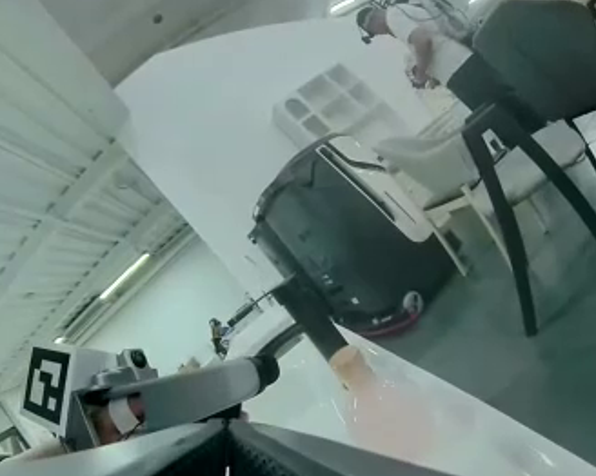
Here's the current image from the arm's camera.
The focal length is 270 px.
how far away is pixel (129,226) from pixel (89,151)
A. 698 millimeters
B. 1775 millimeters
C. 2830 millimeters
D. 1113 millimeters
B
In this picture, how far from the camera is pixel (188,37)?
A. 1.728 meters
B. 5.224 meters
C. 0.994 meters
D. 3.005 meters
B
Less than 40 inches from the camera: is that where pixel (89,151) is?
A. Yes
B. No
B
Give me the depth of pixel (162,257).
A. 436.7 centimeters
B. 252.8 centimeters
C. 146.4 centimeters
A
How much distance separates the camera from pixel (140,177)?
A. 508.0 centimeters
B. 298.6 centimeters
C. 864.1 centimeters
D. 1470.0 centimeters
B
